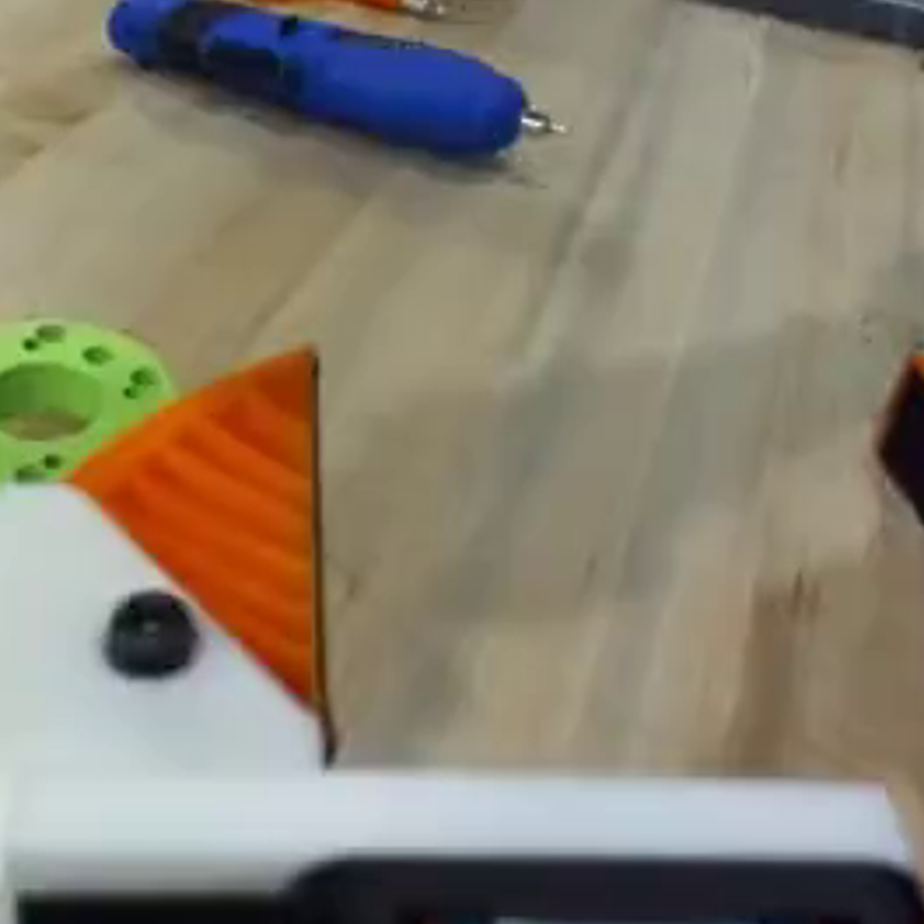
More than 2.8 in wide: is that true of the screwdriver located at (400, 89)?
Answer: nope
I'd like the real length of the screwdriver located at (400, 89), please.
Answer: roughly 8.9 in
Need to know the nearer one: the lime-green disc or the screwdriver located at (400, 89).
Answer: the lime-green disc
Distance of the small dark screw located at (152, 624) from the lens?
Answer: roughly 4.9 in
